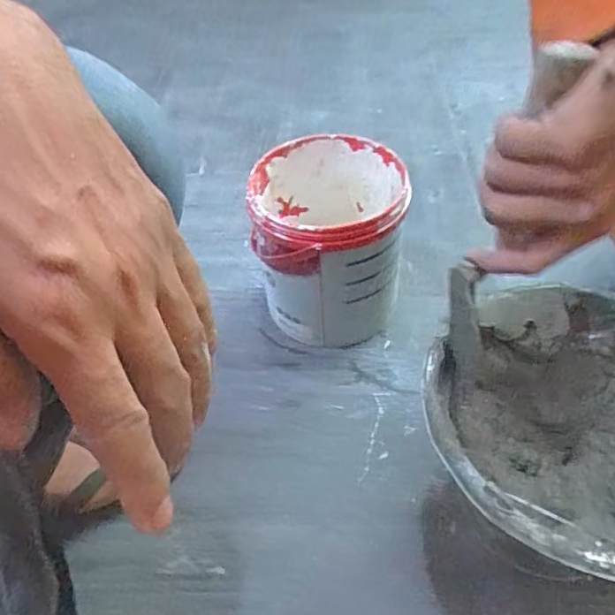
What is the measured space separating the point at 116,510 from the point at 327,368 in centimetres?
27.9

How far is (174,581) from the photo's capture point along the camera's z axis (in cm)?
51.3

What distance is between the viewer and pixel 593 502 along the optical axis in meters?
0.44

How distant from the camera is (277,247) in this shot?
1.930 feet

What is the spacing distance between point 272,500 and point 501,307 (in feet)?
0.97

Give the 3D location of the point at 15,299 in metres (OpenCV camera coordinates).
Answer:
(-0.088, -0.003, 0.165)

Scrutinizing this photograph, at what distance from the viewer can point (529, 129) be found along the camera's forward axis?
0.31 metres

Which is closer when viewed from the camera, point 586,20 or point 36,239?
point 36,239

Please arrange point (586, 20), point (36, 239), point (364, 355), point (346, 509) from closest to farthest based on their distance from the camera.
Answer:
point (36, 239) → point (586, 20) → point (346, 509) → point (364, 355)

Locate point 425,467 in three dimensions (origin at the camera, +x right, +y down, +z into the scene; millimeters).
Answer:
(124, 169, 578)

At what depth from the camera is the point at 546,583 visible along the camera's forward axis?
1.612 feet

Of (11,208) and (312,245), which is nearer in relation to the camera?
(11,208)

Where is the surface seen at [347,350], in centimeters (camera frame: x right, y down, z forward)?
(4.9, 5.3, 67.7)

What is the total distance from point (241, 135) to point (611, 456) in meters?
0.87

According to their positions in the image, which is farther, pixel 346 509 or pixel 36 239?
pixel 346 509

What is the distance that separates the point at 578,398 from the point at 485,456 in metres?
0.12

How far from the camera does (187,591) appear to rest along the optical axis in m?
0.51

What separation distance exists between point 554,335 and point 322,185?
0.35 metres

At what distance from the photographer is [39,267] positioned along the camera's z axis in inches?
6.48

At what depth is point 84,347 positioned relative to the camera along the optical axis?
0.17m

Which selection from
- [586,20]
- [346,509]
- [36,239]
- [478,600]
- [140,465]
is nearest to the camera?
[36,239]

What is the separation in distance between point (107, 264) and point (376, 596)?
44.3 cm

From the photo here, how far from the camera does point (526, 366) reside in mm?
489
